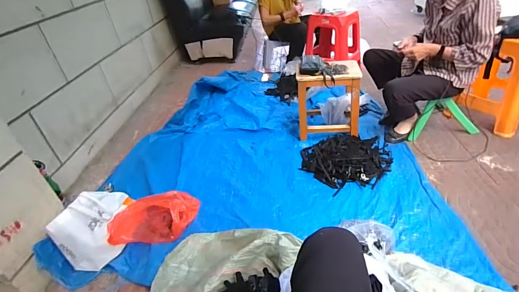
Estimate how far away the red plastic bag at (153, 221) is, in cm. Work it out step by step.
Edges: (110, 221), (196, 216)
Actual span ≈ 34.3 cm
Span in pixels = √((196 - 110)² + (221 - 216)²) = 86 px
Focal length ≈ 310 px
Distance = focal length · actual span / span in pixels = 310 · 34.3 / 86 = 123.6 cm
